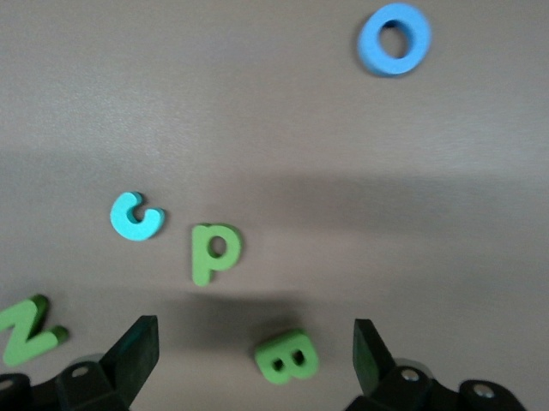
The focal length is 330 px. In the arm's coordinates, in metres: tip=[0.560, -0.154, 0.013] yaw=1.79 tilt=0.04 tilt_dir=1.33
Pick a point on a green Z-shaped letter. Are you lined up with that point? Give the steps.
Green Z-shaped letter: at (23, 316)
Going straight down, the gripper lands at: (257, 316)
Error right in the image ≈ -0.123 m
Error up in the image ≈ 0.007 m
Image right, in the arm's axes = (cos(yaw), sin(yaw)) = (cos(1.79), sin(1.79)) = (-0.217, 0.976)
Image up, in the arm's axes = (-sin(yaw), cos(yaw)) = (-0.976, -0.217)
Move = error right * image right + error up * image up = -0.123 * (-0.217, 0.976) + 0.007 * (-0.976, -0.217) = (0.020, -0.122) m
New position = tip + move = (0.560, -0.154) + (0.020, -0.122) = (0.580, -0.276) m
Distance to move = sqrt(0.020^2 + (-0.122)^2) = 0.124 m
Lined up (within 0.02 m)? 0.124 >= 0.02, so no
